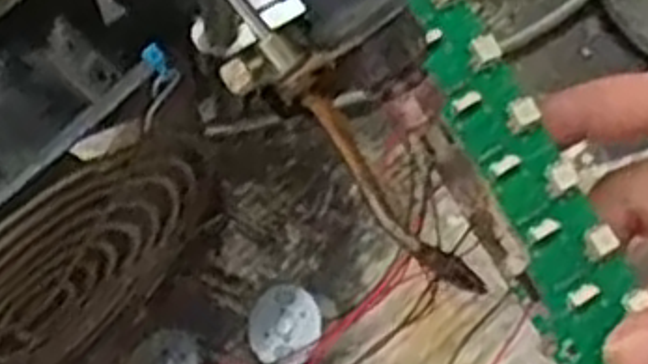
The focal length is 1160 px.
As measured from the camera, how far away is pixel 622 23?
1.266ft

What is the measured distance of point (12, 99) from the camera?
0.849 feet

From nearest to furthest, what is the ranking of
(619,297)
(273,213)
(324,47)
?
1. (324,47)
2. (619,297)
3. (273,213)

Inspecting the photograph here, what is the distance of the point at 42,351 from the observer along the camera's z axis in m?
0.315

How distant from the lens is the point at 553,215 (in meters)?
0.312

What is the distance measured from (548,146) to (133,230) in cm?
11.2

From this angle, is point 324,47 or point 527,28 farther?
point 527,28

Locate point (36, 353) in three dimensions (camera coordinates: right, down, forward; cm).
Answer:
(-7.7, 4.6, 31.3)

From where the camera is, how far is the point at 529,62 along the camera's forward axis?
390 millimetres

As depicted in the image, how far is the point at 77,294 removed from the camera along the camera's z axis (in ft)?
0.995

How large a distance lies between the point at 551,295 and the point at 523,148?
0.131 ft

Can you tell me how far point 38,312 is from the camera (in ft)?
0.962

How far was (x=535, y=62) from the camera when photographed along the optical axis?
39.0 cm

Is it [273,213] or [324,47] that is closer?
[324,47]

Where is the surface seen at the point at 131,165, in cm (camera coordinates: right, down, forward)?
(-4.5, -0.4, 27.1)

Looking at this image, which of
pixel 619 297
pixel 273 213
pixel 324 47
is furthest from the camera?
pixel 273 213

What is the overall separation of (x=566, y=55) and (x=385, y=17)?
0.157 metres

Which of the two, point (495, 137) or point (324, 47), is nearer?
point (324, 47)

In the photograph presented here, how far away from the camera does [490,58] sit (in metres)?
0.309

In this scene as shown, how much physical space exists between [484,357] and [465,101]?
8.3 centimetres

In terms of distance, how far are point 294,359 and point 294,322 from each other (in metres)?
0.011

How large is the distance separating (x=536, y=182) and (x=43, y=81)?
0.432 feet

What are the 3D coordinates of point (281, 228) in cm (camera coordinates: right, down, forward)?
(-1.4, 1.5, 36.6)
